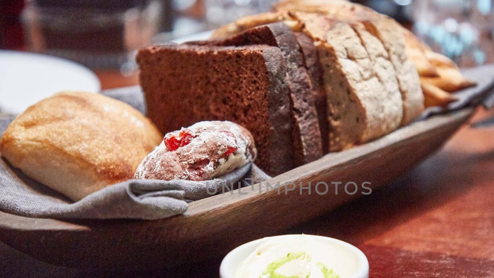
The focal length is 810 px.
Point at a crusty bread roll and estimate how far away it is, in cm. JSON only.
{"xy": [200, 152], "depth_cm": 44.3}
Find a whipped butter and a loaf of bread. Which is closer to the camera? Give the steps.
Whipped butter: at (297, 263), depth ≈ 39.2 cm
Loaf of bread: at (239, 92), depth ≈ 49.3 cm
Comparison: 39.2 < 49.3
Closer to the camera: whipped butter
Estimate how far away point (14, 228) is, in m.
0.393
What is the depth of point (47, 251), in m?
0.399
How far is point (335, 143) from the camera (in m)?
0.521
